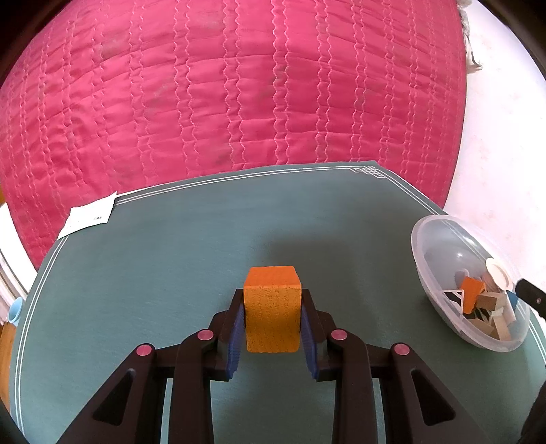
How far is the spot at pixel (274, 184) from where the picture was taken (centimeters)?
It's about 37.4 centimeters away.
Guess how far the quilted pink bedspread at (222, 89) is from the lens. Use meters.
Depth: 0.335 meters.
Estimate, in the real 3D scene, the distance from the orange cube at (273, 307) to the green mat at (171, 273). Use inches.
Close to 6.1 inches.
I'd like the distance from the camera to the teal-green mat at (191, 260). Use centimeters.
The depth is 23.0 centimeters.
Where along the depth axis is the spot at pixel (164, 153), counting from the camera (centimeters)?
Somewhere near 37.6 centimeters.
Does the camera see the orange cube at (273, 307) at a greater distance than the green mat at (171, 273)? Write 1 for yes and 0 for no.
0
